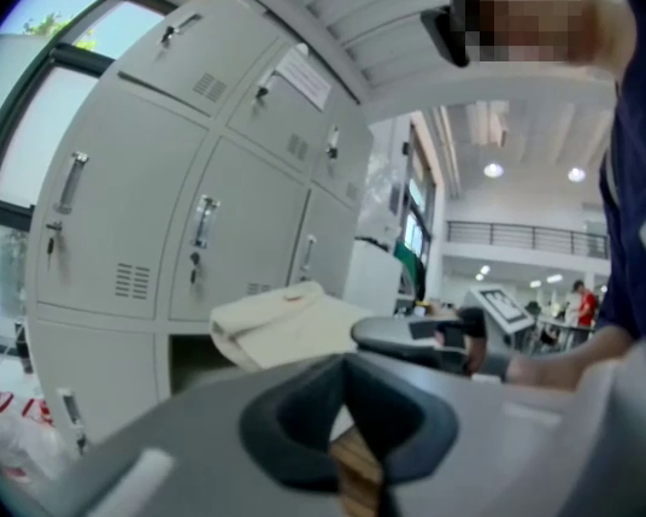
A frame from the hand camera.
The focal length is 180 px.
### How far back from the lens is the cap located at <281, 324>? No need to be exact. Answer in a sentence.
In this image, the depth of the cap located at <281, 324> is roughly 0.20 m.

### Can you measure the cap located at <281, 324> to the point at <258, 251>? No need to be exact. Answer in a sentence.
The Euclidean distance from the cap located at <281, 324> to the point at <258, 251> measures 0.29 m.

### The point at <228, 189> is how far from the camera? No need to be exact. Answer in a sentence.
From the viewpoint of this photo, the point at <228, 189> is 0.38 m away.

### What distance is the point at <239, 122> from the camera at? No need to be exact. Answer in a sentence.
The z-distance from the camera to the point at <239, 122> is 0.37 m.

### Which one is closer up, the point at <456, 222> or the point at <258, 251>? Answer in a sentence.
Looking at the point at <456, 222> and the point at <258, 251>, what sits nearer the lens is the point at <258, 251>.

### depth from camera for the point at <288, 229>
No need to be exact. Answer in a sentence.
Relative to the camera, the point at <288, 229> sits at a depth of 0.51 m.

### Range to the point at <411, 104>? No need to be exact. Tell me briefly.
The depth of the point at <411, 104> is 1.16 m.

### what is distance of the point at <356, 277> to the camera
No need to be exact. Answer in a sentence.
The estimated depth of the point at <356, 277> from the camera is 0.73 m.

